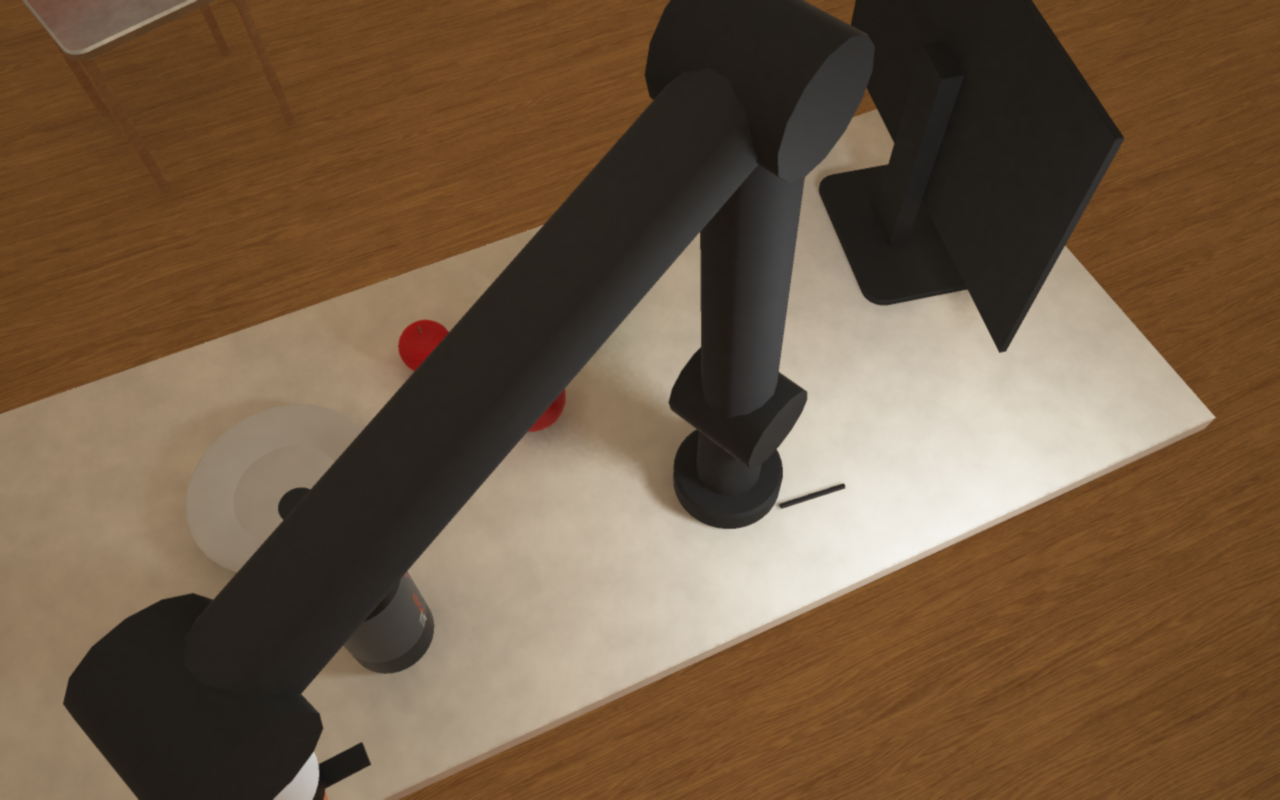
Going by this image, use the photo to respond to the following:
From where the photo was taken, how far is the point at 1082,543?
81.14 inches

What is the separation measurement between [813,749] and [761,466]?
3.296 ft

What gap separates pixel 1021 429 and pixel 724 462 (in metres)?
0.382

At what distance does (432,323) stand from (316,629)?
0.667 metres

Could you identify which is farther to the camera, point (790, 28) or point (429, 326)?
point (429, 326)

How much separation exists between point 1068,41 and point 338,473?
294.0 cm

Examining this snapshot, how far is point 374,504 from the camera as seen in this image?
516mm

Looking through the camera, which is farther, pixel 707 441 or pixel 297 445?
pixel 297 445

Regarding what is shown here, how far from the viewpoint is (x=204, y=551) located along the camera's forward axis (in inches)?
40.84

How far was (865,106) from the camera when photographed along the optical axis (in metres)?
2.735

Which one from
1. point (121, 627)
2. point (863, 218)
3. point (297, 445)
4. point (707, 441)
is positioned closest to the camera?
point (121, 627)

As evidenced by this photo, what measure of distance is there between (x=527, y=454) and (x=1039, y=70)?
651 millimetres

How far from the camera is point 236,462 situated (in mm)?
1106

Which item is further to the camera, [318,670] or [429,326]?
[429,326]

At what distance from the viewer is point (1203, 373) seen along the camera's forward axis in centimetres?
227.3

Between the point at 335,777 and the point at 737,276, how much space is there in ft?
1.471

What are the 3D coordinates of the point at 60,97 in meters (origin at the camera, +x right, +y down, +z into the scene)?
(-1.655, -0.864, 2.794)

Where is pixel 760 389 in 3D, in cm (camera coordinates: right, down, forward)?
(10.6, -0.9, 86.0)

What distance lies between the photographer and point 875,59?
4.073 ft

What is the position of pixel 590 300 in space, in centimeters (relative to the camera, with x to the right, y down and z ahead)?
(-2.7, -5.4, 53.3)

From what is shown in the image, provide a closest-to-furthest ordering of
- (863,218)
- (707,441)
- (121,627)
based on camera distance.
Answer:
(121,627), (707,441), (863,218)

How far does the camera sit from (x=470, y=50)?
113.17 inches

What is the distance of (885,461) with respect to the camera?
1.106 meters
